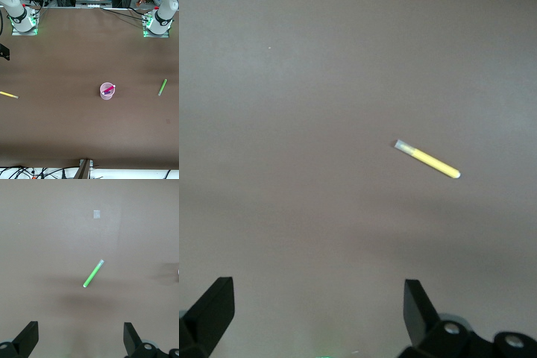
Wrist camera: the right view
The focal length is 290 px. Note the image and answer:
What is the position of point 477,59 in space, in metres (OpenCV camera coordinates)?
(0.206, -0.207, 0.509)

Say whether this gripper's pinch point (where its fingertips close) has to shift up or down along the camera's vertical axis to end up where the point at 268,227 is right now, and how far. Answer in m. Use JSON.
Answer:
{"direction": "down", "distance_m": 0.038}

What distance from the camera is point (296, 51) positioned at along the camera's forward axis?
1.650 ft

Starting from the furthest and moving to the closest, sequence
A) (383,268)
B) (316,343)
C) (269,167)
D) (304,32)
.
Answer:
(316,343)
(383,268)
(269,167)
(304,32)

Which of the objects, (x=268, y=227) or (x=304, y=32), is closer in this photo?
(x=304, y=32)

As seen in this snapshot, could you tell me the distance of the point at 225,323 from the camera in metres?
0.135

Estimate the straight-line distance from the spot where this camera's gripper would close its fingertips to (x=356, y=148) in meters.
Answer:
0.395

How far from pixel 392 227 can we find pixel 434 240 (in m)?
0.087

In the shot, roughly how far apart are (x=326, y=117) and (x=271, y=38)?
0.549 ft

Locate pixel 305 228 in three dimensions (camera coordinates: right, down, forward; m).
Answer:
(-0.105, 0.099, 0.571)

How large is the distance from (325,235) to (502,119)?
0.395 meters

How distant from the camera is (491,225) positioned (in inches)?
22.48

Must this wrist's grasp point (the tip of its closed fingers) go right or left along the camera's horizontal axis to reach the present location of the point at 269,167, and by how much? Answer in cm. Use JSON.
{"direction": "left", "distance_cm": 14.9}

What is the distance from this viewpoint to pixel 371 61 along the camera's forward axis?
508mm

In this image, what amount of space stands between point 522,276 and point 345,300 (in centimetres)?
36.1

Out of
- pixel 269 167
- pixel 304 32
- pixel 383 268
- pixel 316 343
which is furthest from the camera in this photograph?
pixel 316 343

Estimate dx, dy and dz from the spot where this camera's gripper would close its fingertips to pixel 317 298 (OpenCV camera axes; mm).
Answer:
(-66, 193, 442)

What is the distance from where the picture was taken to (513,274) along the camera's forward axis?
593 mm

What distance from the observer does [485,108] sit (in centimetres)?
52.6

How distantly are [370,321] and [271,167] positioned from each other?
0.384m

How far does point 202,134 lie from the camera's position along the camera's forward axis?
531 millimetres

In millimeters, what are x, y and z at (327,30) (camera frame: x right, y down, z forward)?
(-54, -257, 496)

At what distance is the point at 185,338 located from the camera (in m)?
0.097

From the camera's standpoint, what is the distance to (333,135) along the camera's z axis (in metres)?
0.534

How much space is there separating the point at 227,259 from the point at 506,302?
58.2 cm

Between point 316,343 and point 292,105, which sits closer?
point 292,105

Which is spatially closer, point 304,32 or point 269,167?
point 304,32
